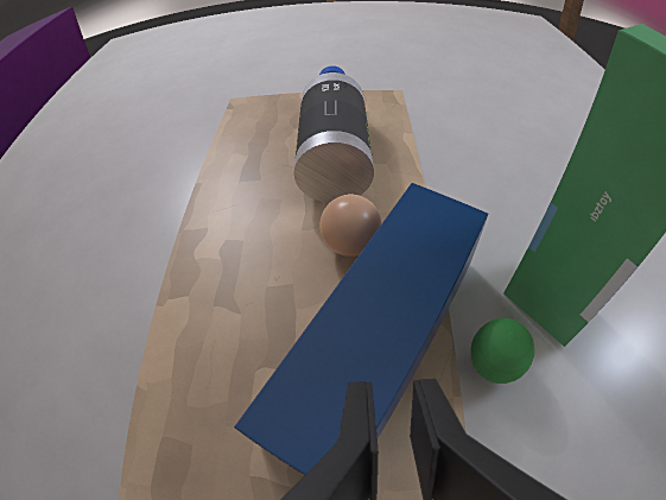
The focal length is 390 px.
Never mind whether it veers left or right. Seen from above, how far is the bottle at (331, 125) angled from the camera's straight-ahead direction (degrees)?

3 deg

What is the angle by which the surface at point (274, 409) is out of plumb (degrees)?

90 deg

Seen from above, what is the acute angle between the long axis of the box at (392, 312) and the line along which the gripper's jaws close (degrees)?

59 deg

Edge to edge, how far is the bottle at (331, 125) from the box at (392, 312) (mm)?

44 millimeters

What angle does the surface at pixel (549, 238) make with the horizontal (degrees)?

90 deg

